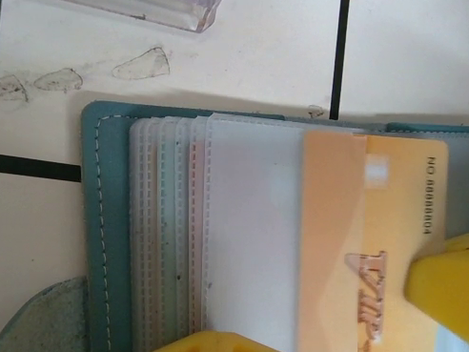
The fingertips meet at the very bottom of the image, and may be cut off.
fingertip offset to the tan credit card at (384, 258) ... Right: 5.2 cm; up: 0.8 cm; forward: 2.9 cm
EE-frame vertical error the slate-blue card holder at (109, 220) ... Up: 3.2 cm
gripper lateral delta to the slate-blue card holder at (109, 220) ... Left: 2.5 cm
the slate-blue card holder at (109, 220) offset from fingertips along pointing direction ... 0.8 cm
